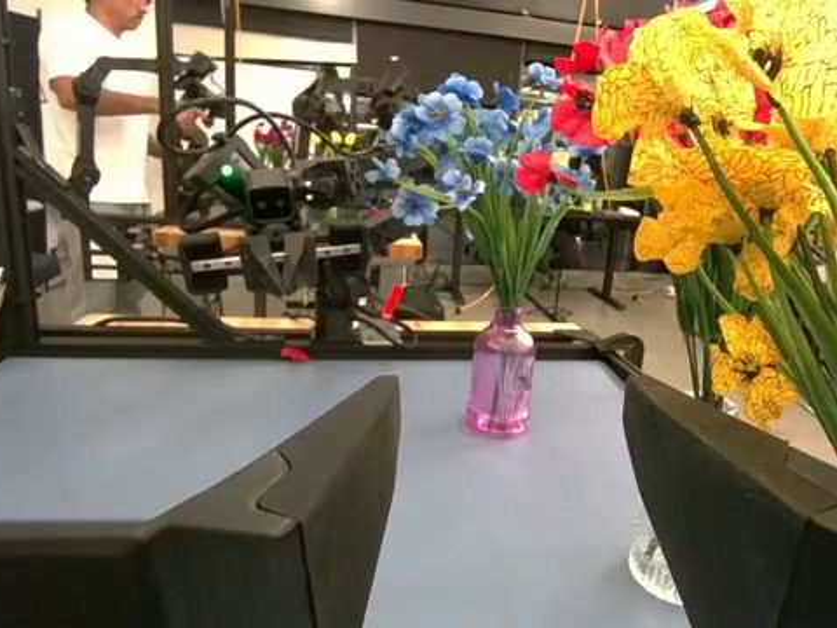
The red flower @ (536, 173) is located 19.6 cm from the end effector's fingertips.
